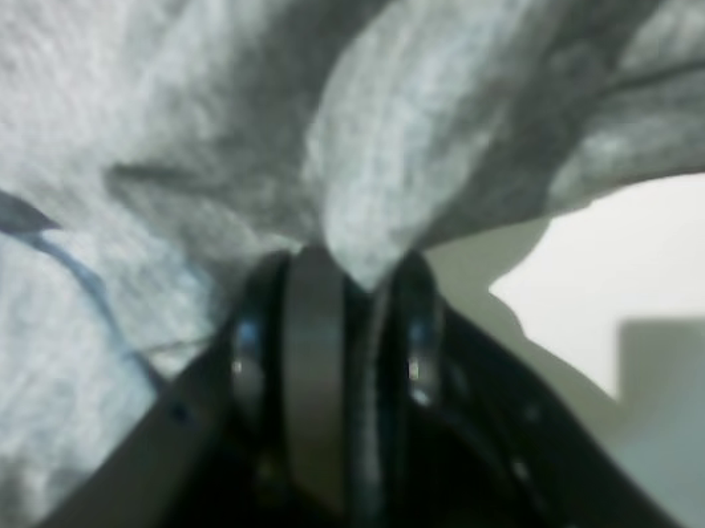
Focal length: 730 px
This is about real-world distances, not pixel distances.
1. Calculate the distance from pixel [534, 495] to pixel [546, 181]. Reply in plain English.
The estimated distance from pixel [546, 181] to pixel [534, 495] is 5.8 centimetres.
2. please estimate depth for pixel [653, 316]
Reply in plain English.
Pixel [653, 316] lies at roughly 11.4 centimetres from the camera.
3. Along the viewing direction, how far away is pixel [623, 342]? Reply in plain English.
The camera sees pixel [623, 342] at a depth of 11.6 centimetres.
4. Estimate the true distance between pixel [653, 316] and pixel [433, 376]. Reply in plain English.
Pixel [433, 376] lies at a distance from pixel [653, 316] of about 4.8 centimetres.
